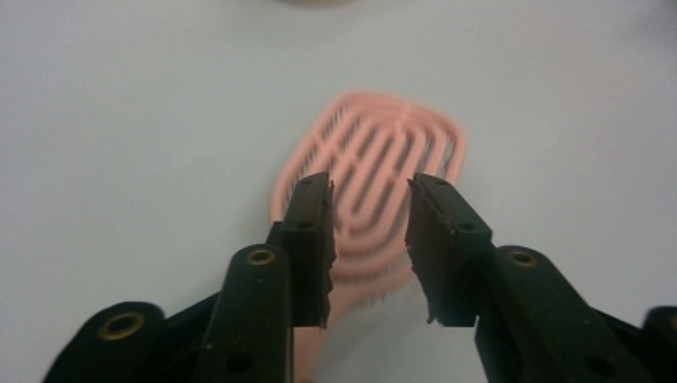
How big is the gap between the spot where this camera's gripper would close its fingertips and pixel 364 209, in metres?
0.037

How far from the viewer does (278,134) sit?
0.699 feet

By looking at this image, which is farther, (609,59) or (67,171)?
(609,59)

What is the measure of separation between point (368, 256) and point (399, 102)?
0.090 m

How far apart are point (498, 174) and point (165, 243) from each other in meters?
0.186

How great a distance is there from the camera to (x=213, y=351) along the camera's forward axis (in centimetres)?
5.0

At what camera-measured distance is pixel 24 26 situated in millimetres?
264

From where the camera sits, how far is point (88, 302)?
15.6 cm

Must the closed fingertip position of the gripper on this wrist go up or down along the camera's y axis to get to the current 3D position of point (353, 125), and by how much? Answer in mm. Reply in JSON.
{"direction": "up", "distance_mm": 41}

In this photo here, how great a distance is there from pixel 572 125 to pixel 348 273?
0.618 ft

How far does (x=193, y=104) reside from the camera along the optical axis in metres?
0.225

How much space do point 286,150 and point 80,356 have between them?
162mm

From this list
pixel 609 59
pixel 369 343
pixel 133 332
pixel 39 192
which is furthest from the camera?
pixel 609 59

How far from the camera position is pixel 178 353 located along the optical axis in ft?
0.202

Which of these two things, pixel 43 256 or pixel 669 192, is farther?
pixel 669 192

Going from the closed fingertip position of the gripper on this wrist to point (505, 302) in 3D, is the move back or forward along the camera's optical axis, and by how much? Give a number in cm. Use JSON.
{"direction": "back", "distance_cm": 5.1}

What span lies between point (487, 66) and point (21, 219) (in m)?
0.305

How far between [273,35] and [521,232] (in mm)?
221

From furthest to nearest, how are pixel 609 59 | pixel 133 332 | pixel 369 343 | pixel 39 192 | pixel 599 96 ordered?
pixel 609 59 → pixel 599 96 → pixel 39 192 → pixel 369 343 → pixel 133 332

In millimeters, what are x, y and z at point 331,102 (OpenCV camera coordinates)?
(-5, -59, 230)

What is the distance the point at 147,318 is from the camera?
0.060m

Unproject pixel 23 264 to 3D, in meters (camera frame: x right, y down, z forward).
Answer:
(-0.151, 0.035, 0.164)

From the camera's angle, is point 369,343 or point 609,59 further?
point 609,59

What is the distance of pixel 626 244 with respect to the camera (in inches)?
7.08

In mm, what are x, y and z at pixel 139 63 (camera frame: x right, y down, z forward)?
(-142, -92, 245)

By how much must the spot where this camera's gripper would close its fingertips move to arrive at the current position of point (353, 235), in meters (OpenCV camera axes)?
(-0.003, 0.011, 0.033)

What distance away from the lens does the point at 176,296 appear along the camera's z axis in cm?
15.9
